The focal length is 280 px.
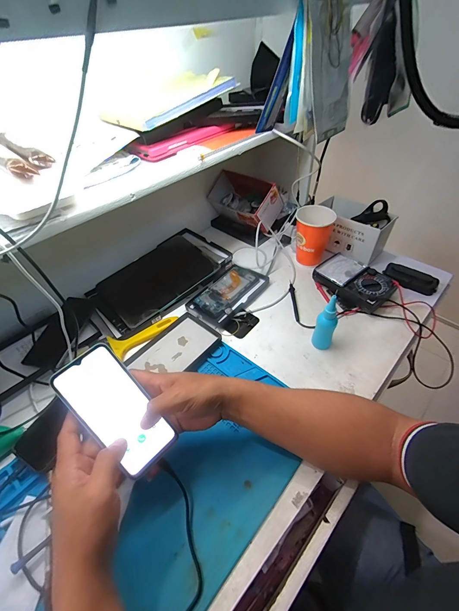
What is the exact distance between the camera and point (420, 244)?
127.7 cm

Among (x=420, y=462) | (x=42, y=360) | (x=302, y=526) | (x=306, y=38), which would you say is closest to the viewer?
(x=420, y=462)

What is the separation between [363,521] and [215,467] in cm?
28.2

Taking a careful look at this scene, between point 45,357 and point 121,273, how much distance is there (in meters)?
0.267

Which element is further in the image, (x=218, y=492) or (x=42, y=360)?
(x=42, y=360)

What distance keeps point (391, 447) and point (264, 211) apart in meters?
0.565

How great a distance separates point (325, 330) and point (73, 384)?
1.298ft

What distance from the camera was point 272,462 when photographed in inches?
16.03

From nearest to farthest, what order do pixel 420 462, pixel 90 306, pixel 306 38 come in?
1. pixel 420 462
2. pixel 306 38
3. pixel 90 306

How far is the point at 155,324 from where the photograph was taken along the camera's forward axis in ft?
1.913

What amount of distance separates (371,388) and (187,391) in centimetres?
32.2

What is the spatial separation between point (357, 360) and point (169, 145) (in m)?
0.512

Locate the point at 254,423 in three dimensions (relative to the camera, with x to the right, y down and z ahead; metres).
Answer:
(0.033, 0.155, 0.374)

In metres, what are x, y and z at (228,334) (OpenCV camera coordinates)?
(-0.001, 0.058, 0.573)

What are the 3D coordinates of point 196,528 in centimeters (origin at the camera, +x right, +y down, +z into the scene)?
(-4.1, 28.1, 35.8)

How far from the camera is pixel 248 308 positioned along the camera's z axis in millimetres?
619

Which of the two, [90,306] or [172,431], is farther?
[90,306]

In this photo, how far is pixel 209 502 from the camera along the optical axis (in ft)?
1.236

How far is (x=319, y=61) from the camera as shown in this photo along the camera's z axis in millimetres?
383

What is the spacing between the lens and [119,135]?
47.2 centimetres

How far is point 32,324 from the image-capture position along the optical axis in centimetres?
44.7

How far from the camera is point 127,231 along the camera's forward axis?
707 mm

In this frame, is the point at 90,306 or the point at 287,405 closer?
the point at 287,405
